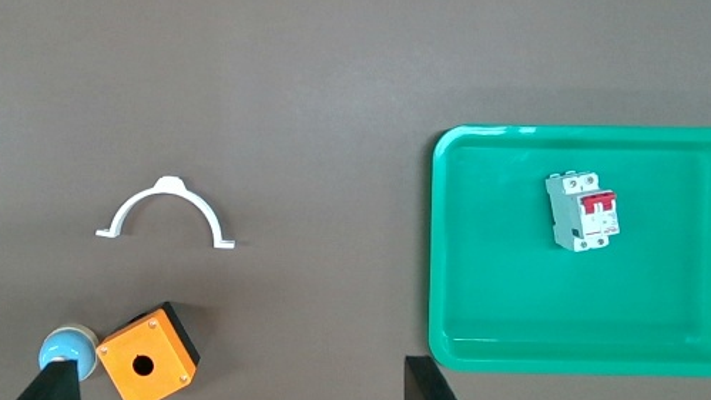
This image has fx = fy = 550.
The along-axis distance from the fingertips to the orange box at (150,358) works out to 15 in.
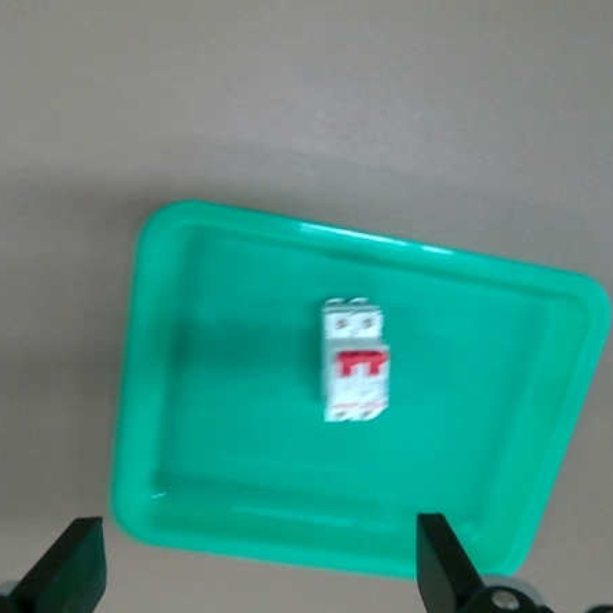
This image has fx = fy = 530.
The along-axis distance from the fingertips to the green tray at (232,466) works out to 10 in.
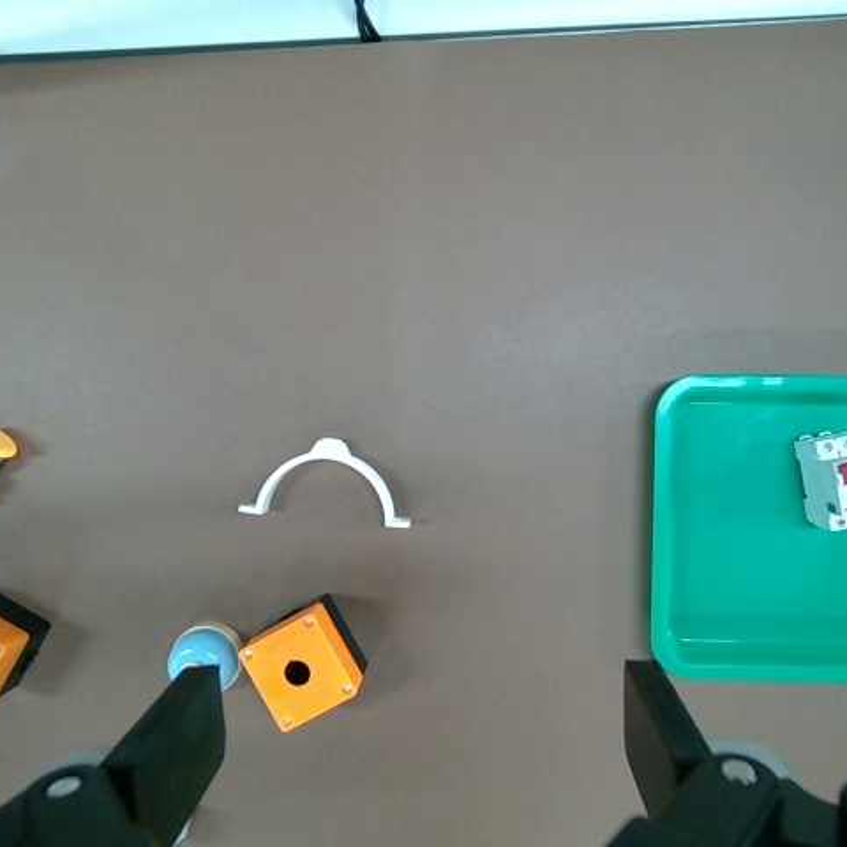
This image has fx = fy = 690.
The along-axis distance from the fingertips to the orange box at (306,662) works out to 15 in.
